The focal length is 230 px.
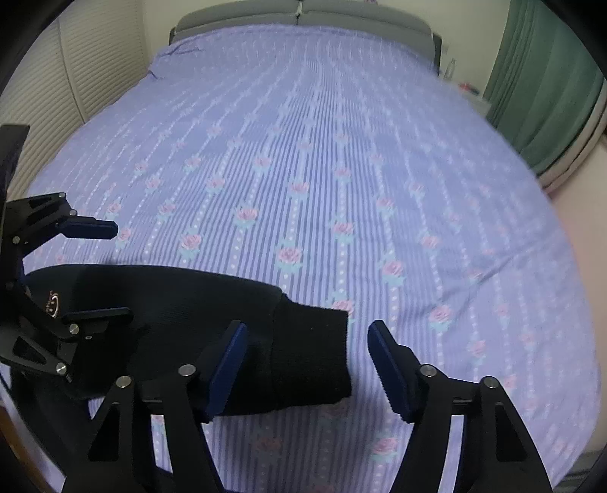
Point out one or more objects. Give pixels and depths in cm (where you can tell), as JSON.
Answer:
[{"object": "grey padded headboard", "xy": [303, 9]}, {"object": "wide bed", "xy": [341, 159], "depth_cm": 30.1}, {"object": "small pale logo", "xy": [52, 303]}, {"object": "ribbed cuff", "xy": [314, 360], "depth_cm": 15.8}]

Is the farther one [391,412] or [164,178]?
[164,178]

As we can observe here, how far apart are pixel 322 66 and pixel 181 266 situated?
0.739 meters

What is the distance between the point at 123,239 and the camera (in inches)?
8.75

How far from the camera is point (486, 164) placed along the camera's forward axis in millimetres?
360

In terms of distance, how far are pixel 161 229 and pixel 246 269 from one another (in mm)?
120

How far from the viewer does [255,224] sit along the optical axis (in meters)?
0.240

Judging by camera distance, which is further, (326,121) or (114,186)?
(326,121)

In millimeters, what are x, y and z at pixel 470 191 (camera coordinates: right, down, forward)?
(268, -113, 299)

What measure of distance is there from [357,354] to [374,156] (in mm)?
275

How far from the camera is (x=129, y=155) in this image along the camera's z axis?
12.00 inches

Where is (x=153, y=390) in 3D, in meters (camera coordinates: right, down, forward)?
(-0.055, 0.047, 0.061)

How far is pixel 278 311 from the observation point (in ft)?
0.573

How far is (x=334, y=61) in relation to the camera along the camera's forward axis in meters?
0.611

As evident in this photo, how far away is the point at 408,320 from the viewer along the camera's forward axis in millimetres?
202

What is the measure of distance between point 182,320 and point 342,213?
19.5 cm

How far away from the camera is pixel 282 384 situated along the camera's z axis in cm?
14.8
